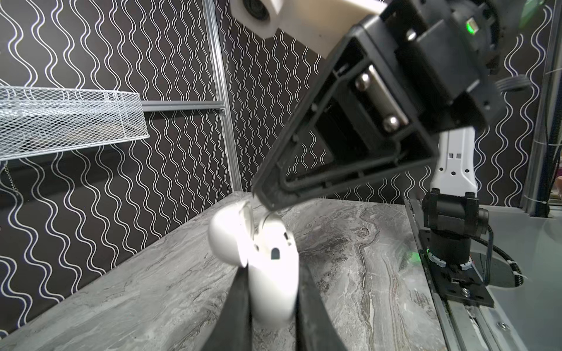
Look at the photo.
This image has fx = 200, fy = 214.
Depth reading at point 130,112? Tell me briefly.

By my estimate, point 130,112 is 470 millimetres from the camera.

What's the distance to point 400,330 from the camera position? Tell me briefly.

Measured from the camera, point 400,330 is 302 millimetres away.

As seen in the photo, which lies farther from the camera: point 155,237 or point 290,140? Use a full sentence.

Of point 155,237 and point 290,140, the one sitting further away is point 155,237.

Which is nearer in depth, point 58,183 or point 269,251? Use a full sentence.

In the depth comparison of point 58,183 and point 269,251, the closer one is point 269,251.

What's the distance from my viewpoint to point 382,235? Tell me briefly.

From the lens, point 382,235 is about 519 millimetres away.

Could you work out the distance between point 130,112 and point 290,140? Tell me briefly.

The 3D distance between point 130,112 and point 290,140 comes to 527 millimetres.

